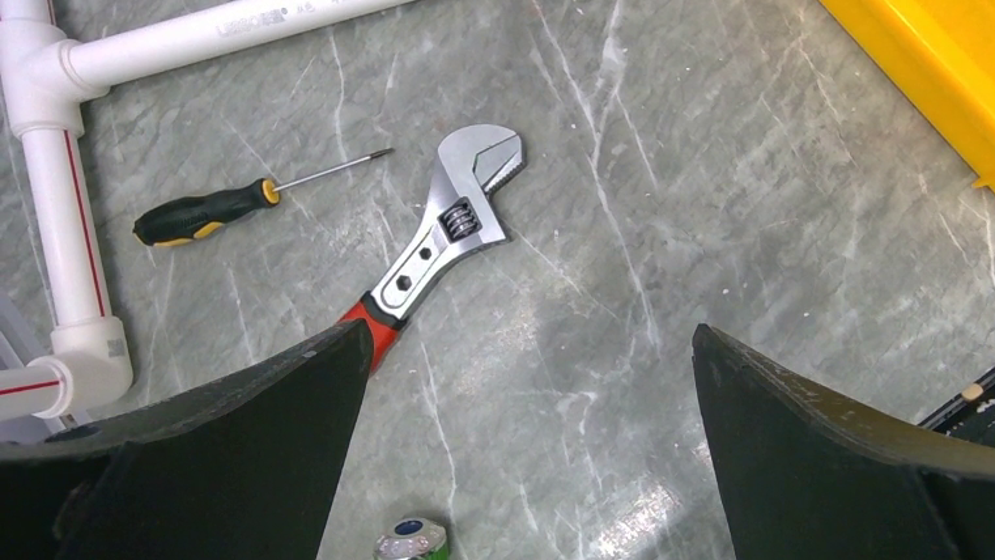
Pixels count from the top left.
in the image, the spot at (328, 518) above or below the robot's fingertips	below
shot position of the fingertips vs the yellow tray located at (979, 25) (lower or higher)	lower
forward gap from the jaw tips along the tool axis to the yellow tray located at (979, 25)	0.21 m
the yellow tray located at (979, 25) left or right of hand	right
